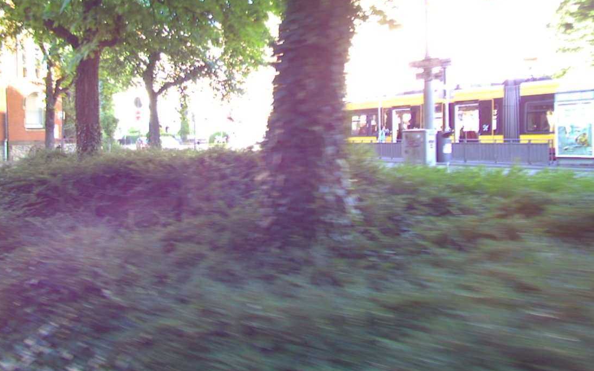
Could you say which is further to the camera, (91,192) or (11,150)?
(11,150)

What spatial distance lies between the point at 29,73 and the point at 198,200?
3388 centimetres

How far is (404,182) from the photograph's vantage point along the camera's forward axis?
6690 mm

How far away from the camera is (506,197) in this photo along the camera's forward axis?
676 cm

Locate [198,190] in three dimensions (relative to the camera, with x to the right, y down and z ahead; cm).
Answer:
(-119, 6, 646)

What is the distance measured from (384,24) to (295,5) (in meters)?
0.81

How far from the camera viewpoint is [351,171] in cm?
448

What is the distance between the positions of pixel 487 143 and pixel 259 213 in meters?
20.8

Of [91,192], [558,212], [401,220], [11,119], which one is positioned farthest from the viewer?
[11,119]

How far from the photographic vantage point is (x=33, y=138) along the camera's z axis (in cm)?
3467

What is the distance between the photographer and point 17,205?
6.12 metres

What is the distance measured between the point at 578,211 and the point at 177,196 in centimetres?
382

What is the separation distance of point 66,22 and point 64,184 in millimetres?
4487

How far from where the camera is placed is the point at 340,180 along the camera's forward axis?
444cm

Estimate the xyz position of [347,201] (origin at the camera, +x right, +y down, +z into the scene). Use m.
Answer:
(0.40, 0.12, 4.46)

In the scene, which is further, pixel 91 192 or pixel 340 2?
pixel 91 192

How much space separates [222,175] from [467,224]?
10.1ft

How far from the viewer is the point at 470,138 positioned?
27.8 m

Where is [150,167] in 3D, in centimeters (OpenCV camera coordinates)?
(-183, -21, 659)

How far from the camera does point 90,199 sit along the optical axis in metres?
6.70

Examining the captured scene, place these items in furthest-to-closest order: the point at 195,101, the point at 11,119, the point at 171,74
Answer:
the point at 11,119
the point at 195,101
the point at 171,74

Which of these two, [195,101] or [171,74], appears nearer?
[171,74]

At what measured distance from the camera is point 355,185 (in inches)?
178
